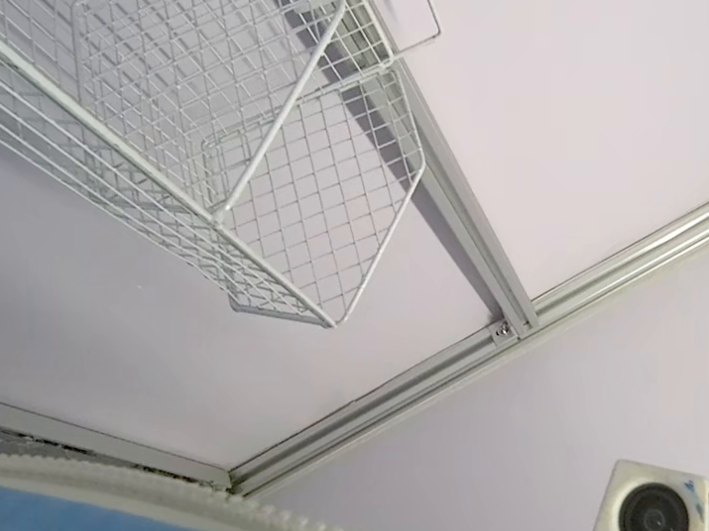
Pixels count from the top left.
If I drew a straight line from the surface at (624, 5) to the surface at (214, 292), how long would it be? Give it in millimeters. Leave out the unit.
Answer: 394
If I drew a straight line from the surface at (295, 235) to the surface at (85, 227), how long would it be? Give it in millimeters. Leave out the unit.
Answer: 141
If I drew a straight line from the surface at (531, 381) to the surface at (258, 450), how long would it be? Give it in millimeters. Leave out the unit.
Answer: 338
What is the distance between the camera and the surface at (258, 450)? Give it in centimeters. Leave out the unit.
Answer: 85.2
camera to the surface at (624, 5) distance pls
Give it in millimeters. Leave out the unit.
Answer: 477
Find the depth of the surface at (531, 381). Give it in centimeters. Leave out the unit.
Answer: 76.6
